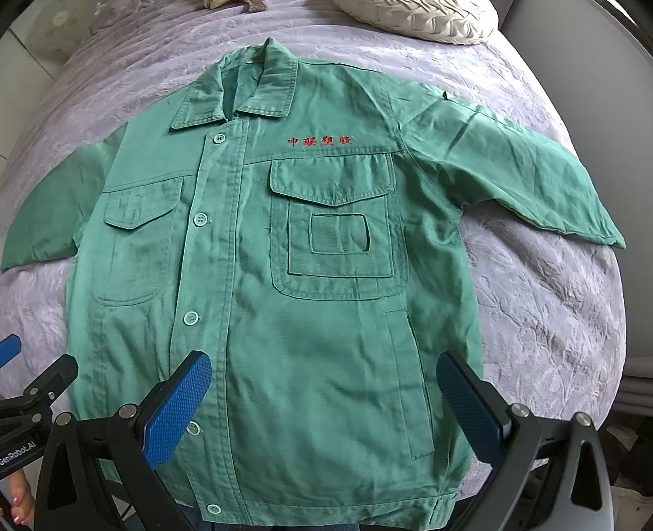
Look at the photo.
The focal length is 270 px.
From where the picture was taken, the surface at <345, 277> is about 25 centimetres away.
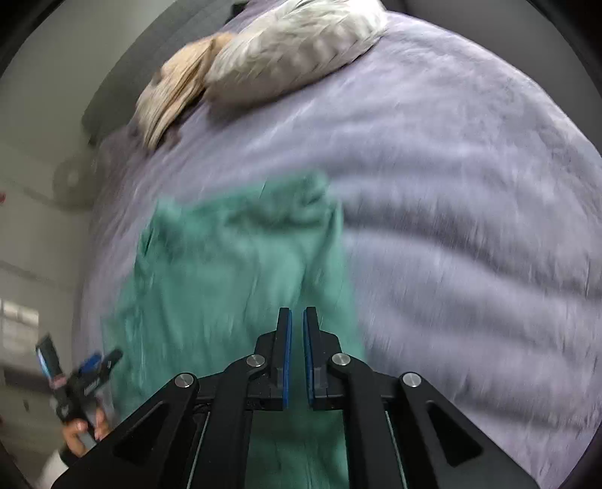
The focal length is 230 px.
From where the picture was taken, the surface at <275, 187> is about 20 centimetres away.
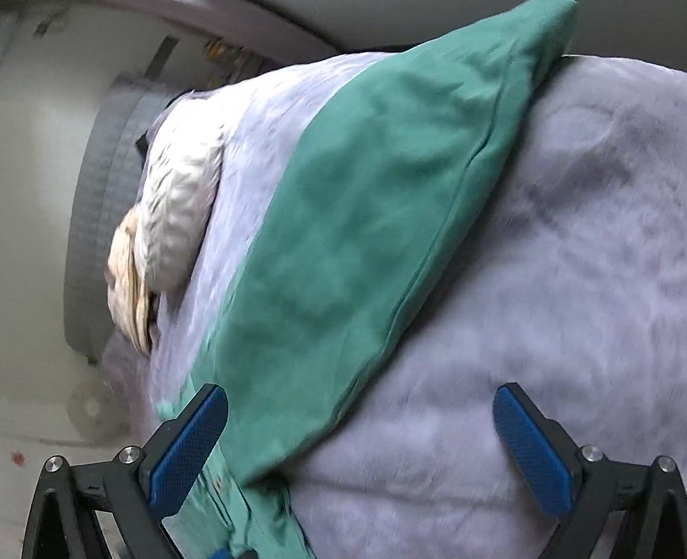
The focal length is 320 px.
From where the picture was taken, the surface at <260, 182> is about 28 centimetres away.
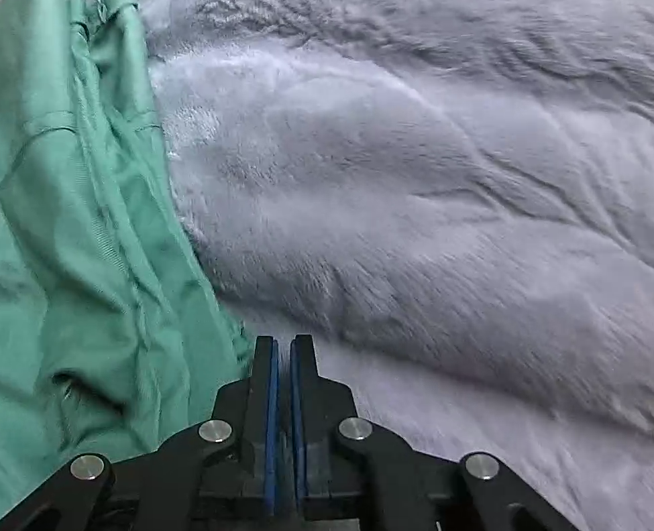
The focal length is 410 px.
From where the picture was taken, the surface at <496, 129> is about 11 centimetres away.
